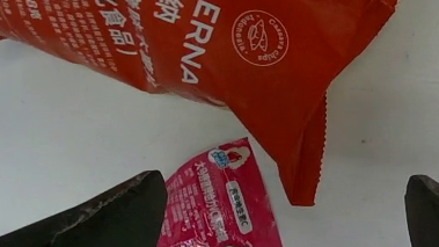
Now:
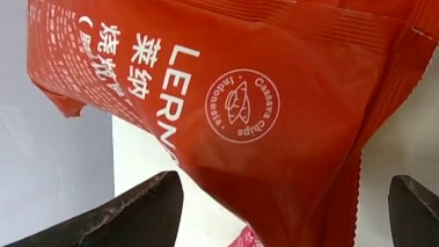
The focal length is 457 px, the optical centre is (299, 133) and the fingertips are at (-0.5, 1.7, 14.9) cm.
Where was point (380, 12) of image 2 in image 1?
out of view
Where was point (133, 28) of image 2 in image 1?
out of view
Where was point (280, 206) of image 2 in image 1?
[286, 114]
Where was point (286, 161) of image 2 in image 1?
[293, 83]
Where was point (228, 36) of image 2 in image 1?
out of view
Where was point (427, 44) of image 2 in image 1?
[387, 11]
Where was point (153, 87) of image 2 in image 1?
[184, 13]
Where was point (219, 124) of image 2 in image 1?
[243, 50]
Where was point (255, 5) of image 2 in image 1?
out of view
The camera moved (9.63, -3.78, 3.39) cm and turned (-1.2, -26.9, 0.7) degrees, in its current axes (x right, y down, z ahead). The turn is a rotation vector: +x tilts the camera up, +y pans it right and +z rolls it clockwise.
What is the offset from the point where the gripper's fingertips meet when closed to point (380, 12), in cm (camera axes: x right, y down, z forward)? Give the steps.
Match in image 1: out of view, so can't triangulate
Depth by eye ≈ 14.5 cm
Right of the camera = (x − centre x) × depth / focal length = (380 − 299) × 14.5 / 457 = 2.6 cm
Down from the camera = (y − centre y) × depth / focal length = (12 − 133) × 14.5 / 457 = -3.8 cm
Offset = (right, down, depth) − fingertips = (2.6, -3.8, 14.5) − (-0.5, 1.7, 14.9) = (3.1, -5.5, -0.4) cm
Would closing now pinch that exact spot? no
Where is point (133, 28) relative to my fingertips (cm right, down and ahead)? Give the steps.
Match in image 1: out of view, so can't triangulate
Depth by eye ≈ 16.3 cm
Right of the camera = (x − centre x) × depth / focal length = (133 − 299) × 16.3 / 457 = -5.9 cm
Down from the camera = (y − centre y) × depth / focal length = (28 − 133) × 16.3 / 457 = -3.7 cm
Offset = (right, down, depth) − fingertips = (-5.9, -3.7, 16.3) − (-0.5, 1.7, 14.9) = (-5.4, -5.4, 1.4) cm
Would closing now pinch that exact spot? no
